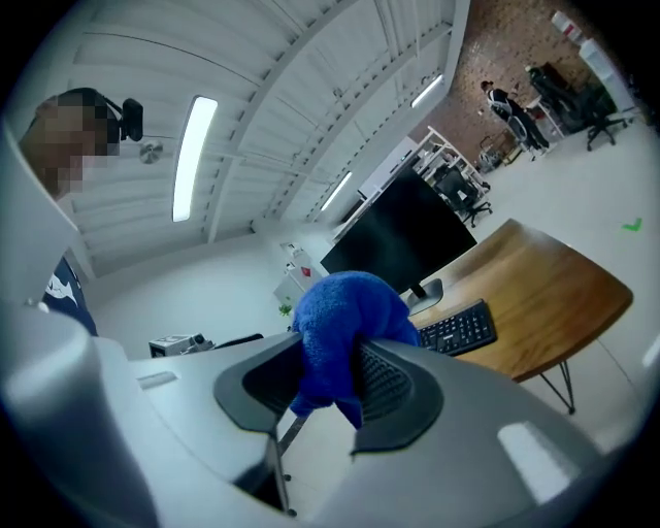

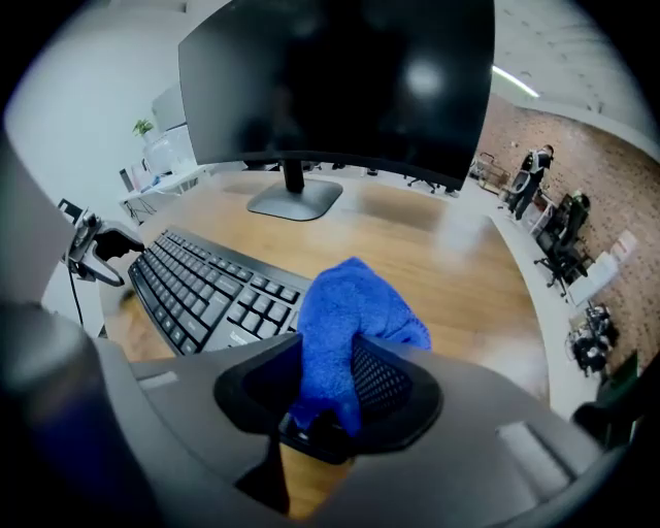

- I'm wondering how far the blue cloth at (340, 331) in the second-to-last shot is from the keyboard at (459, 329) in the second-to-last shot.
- distance from the keyboard at (459, 329) in the second-to-last shot to the blue cloth at (340, 331) in the second-to-last shot is roughly 424 millimetres
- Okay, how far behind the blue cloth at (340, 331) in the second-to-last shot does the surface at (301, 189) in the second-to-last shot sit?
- Measured from the camera, the surface at (301, 189) in the second-to-last shot sits behind the blue cloth at (340, 331) in the second-to-last shot by 2906 millimetres.
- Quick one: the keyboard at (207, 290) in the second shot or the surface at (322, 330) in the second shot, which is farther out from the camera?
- Of the surface at (322, 330) in the second shot and the keyboard at (207, 290) in the second shot, the one farther from the camera is the keyboard at (207, 290) in the second shot.
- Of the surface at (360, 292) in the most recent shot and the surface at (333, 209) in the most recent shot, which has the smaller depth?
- Between the surface at (360, 292) in the most recent shot and the surface at (333, 209) in the most recent shot, the one that comes first in depth is the surface at (360, 292) in the most recent shot.
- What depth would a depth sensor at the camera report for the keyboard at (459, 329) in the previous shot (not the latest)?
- Relative to the camera, the keyboard at (459, 329) in the previous shot (not the latest) sits at a depth of 317 millimetres.
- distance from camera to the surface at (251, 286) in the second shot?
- Relative to the camera, the surface at (251, 286) in the second shot sits at a depth of 156 millimetres.
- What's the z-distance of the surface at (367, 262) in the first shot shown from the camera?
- From where the picture was taken, the surface at (367, 262) in the first shot shown is about 678 millimetres away.
